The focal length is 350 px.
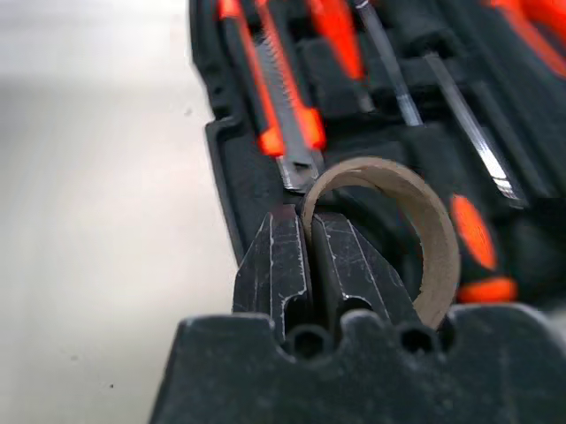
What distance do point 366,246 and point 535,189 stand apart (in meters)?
0.12

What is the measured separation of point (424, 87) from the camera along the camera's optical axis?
172 millimetres

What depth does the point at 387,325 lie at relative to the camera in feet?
0.20

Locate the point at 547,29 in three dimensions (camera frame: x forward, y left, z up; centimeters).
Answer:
(18.4, -14.2, 9.5)

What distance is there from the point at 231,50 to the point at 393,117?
9.0 cm

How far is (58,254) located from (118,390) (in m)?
0.07

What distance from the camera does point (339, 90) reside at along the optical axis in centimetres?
17.1

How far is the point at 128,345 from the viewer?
0.14 m

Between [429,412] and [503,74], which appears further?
[503,74]

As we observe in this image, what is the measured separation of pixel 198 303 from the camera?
0.481 feet

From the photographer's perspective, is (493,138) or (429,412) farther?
(493,138)

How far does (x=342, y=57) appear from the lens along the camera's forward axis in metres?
0.18

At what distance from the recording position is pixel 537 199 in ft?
0.49

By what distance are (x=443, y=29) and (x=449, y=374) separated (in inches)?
7.41

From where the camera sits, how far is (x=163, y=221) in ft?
0.53

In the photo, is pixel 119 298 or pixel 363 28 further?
pixel 363 28

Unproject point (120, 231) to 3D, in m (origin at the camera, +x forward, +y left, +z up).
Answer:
(0.159, 0.073, -0.010)

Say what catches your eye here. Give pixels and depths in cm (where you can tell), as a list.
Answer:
- open black tool case (230,158): 15.1 cm
- red-and-black utility knife (283,98): 16.6 cm
- brownish tape ring (424,230)
